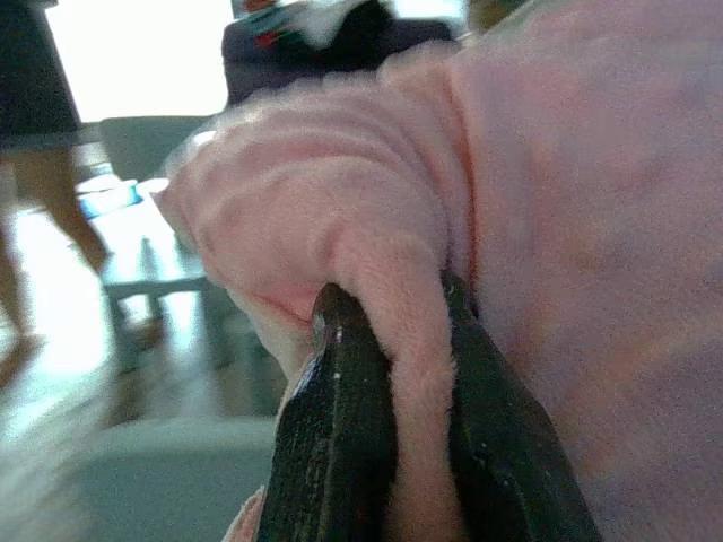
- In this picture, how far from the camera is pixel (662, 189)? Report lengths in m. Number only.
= 0.100
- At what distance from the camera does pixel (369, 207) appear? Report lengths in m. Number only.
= 0.079
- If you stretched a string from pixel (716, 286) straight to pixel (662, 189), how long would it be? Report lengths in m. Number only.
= 0.026
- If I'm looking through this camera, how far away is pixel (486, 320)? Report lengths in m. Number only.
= 0.088
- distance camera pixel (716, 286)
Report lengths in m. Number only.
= 0.085
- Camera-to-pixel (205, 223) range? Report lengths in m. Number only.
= 0.124
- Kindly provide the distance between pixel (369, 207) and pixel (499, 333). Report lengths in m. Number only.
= 0.037
